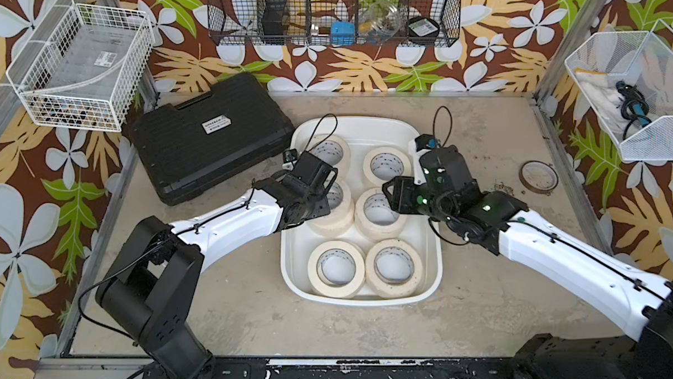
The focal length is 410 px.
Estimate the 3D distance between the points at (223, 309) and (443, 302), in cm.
45.9
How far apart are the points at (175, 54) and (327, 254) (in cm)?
72.0
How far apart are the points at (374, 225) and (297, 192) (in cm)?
25.1
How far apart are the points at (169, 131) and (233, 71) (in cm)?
27.2
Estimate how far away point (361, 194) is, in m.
0.929
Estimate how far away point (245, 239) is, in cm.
56.5
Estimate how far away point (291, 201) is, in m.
0.650
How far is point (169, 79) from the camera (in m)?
1.239
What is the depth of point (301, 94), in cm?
127.9
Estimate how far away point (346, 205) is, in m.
0.916
